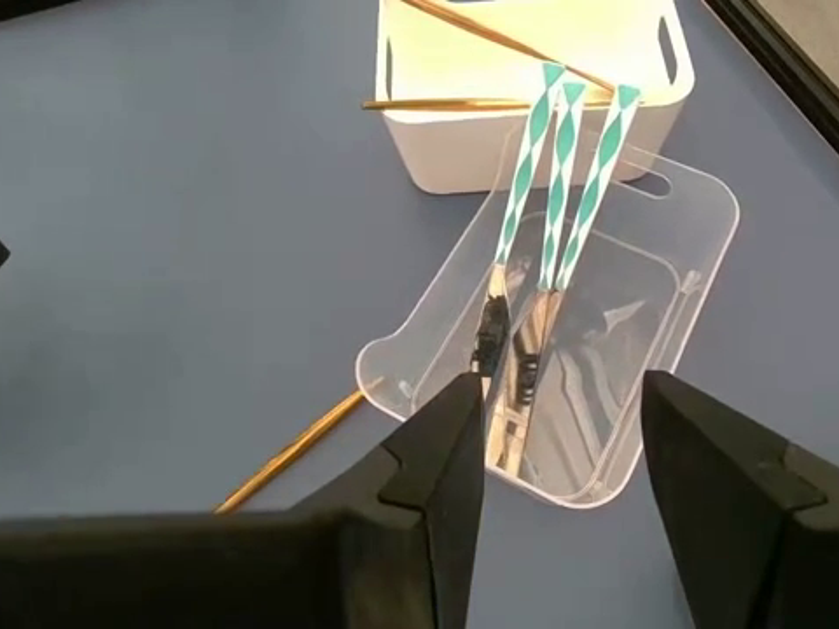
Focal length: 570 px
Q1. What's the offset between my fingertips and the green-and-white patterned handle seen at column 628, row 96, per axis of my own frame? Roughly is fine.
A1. Right by 0.06 m, up by 0.06 m and forward by 0.24 m.

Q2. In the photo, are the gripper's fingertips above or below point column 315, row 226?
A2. Below.

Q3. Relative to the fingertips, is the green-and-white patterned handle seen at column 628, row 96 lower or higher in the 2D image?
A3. Higher.

